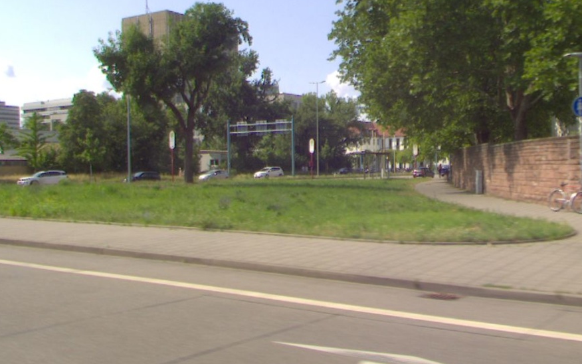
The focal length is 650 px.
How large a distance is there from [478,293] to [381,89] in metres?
25.4

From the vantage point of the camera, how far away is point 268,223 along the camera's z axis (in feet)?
55.4

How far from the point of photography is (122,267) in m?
11.7

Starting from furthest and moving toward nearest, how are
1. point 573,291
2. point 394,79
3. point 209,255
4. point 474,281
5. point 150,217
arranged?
point 394,79 > point 150,217 > point 209,255 > point 474,281 > point 573,291

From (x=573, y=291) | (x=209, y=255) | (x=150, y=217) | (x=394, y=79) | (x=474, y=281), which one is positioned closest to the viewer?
(x=573, y=291)

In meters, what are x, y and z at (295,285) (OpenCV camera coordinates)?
(0.09, 1.46, 9.68)

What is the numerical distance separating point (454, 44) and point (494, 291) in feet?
78.1

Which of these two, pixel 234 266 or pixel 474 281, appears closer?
pixel 474 281

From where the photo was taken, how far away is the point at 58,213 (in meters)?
19.8

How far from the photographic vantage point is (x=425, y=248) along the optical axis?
12213 mm

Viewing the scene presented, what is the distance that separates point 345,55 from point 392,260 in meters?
34.2

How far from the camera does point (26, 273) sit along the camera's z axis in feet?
35.7

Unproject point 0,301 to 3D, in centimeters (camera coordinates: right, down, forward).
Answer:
(-358, 142, 847)

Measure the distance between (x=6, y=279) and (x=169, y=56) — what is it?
99.7 feet

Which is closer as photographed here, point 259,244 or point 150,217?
point 259,244

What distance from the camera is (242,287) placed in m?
9.46

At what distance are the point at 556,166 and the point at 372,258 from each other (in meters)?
12.5

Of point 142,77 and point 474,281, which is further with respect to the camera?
point 142,77

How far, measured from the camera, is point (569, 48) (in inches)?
884

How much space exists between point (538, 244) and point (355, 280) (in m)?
4.69

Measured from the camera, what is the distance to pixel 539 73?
22.1m

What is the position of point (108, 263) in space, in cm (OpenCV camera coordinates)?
(-325, 141, 1211)

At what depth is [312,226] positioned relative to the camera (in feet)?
49.0
